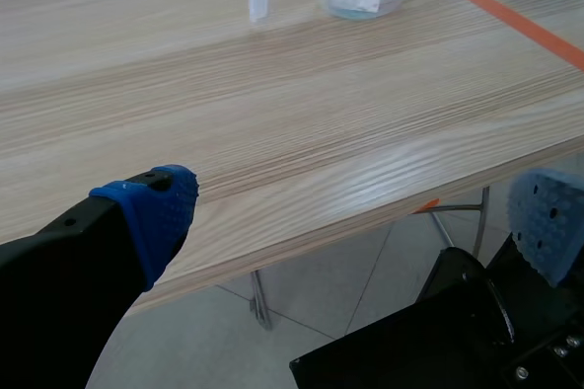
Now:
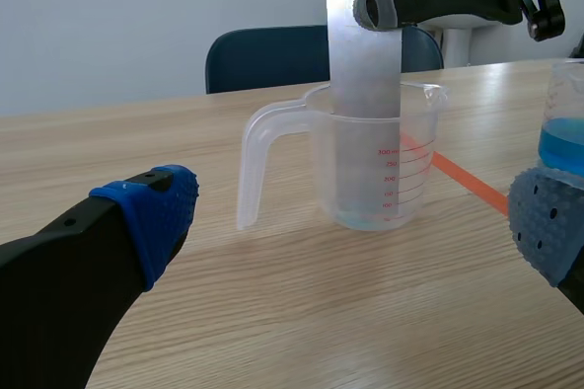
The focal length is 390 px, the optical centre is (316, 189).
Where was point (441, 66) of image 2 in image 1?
out of view
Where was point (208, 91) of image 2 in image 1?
out of view
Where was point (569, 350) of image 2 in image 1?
[503, 82]
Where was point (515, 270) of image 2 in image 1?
[475, 39]
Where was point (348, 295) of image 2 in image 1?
[345, 60]
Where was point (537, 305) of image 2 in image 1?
[486, 59]
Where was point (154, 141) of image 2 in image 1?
out of view
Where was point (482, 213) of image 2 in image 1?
[457, 4]
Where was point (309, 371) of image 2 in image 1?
[319, 101]
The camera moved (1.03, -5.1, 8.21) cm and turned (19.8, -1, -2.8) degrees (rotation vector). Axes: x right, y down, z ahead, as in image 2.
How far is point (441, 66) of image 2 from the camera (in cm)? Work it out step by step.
Same point in image 1: out of view, so can't triangulate
Depth by eye: about 74.4 cm
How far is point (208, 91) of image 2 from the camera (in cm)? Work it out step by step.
Same point in image 1: out of view, so can't triangulate
Depth by eye: about 66.9 cm
